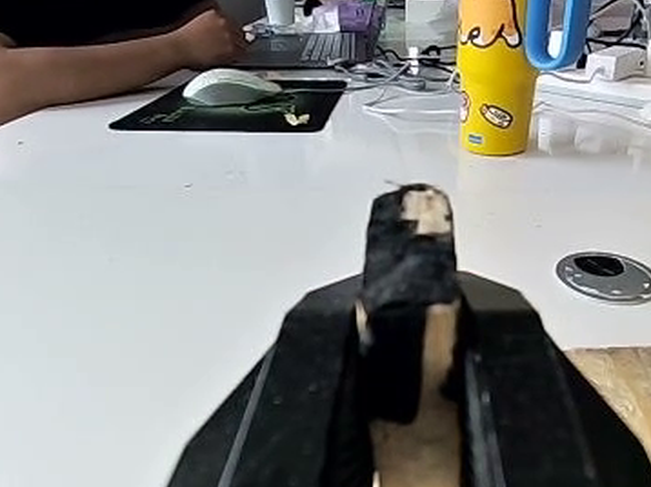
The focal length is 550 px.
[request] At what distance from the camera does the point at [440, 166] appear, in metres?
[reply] About 0.487m from the camera.
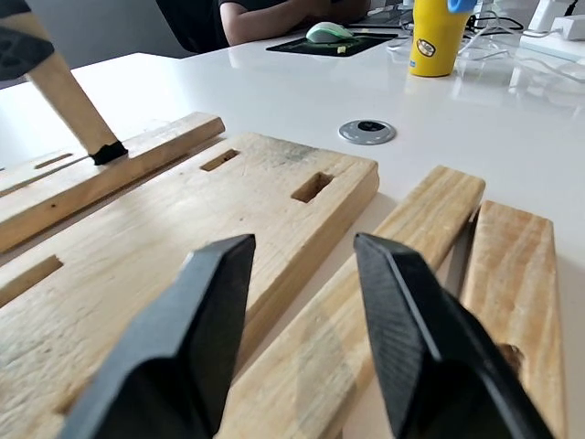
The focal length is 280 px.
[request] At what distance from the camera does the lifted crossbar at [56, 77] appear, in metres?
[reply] About 0.187m from the camera.
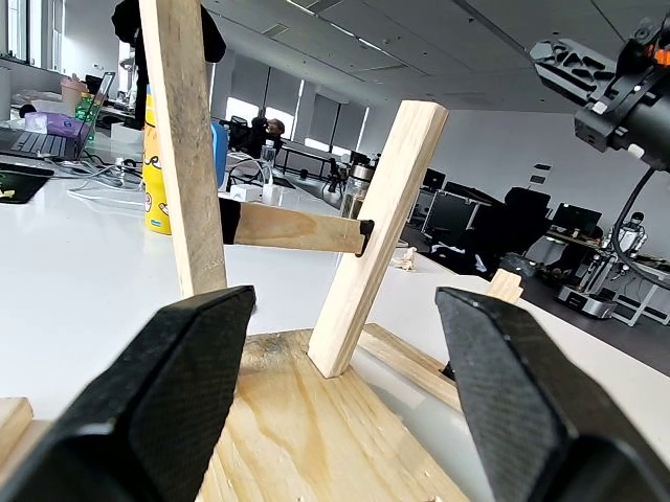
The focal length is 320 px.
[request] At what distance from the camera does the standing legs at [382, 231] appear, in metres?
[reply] About 0.230m from the camera.
